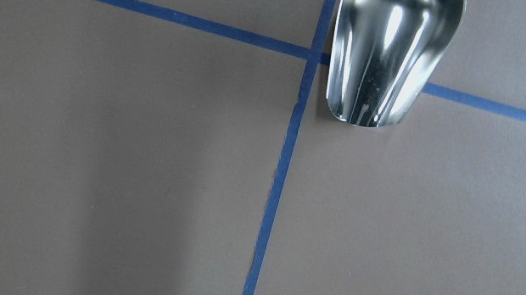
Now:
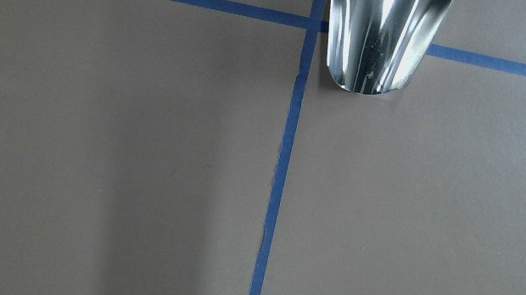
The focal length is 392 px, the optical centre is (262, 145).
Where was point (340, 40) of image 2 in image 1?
[340, 71]
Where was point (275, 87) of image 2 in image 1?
[273, 114]
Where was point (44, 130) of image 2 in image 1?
[38, 144]
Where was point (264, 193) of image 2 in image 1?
[256, 218]
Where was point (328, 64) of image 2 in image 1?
[327, 94]
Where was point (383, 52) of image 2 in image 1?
[379, 87]
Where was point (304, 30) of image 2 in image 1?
[304, 61]
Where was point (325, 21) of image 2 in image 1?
[325, 53]
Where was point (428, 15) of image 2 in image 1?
[425, 54]
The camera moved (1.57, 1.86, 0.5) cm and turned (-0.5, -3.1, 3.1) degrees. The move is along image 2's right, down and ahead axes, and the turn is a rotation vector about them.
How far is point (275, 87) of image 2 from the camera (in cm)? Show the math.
Match in image 1: (273, 114)
Lens distortion: small
Corrected for the turn = (273, 114) rotated by (0.5, 3.1, -3.1) degrees = (292, 109)
Disparity in y = 109 − 87 = 22 px
Pixels from centre = 109 − 145 = -36 px
Depth = (focal length × move down − pixels from centre × move ahead) ÷ disparity = (392 × 1.86 − (-36) × 0.5) ÷ 22 = (729.12 − (-18)) ÷ 22 = 747.12 ÷ 22 = 34.0 cm
